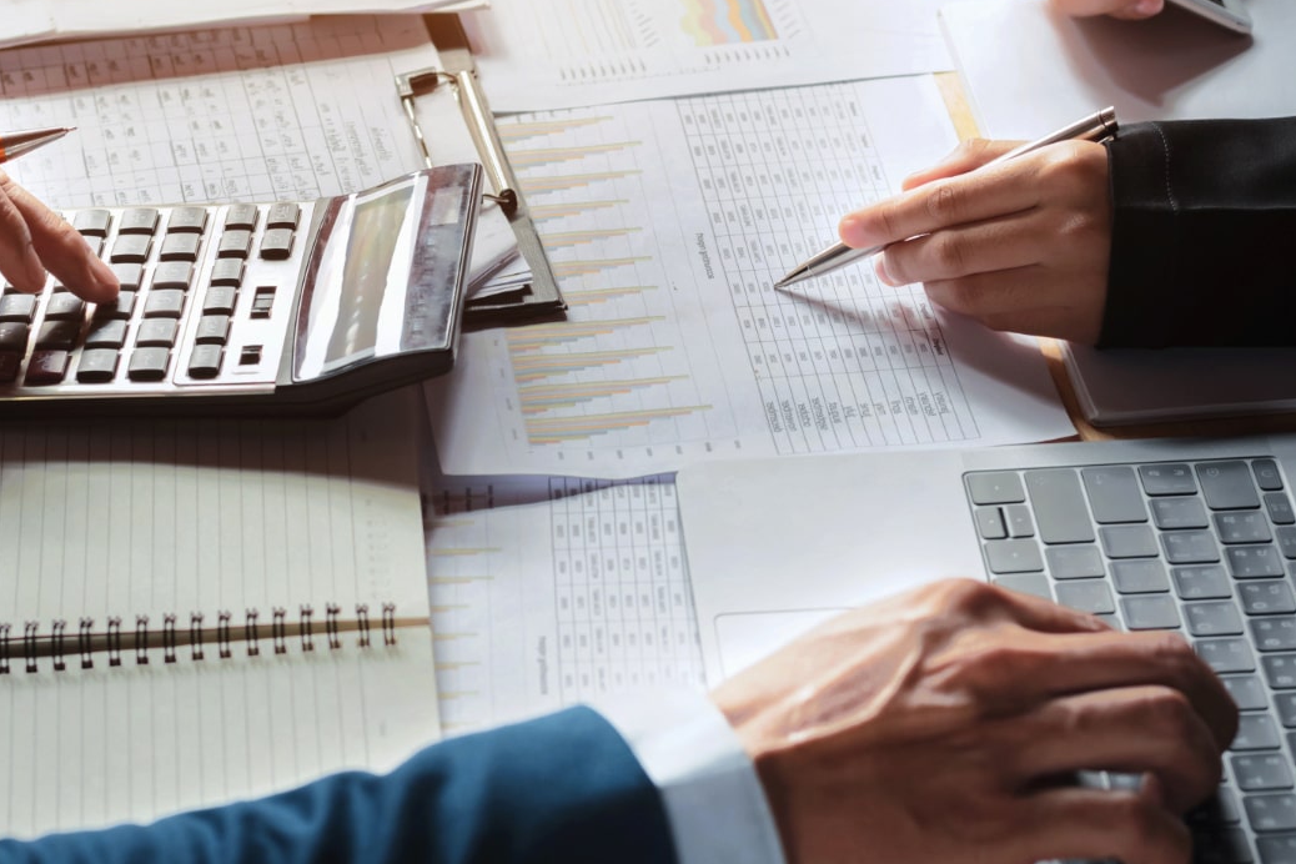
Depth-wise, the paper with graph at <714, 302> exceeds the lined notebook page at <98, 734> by 4.9in.
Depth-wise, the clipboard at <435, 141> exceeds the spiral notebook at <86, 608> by 5.9in.
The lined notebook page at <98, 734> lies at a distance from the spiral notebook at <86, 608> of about 1.6in.
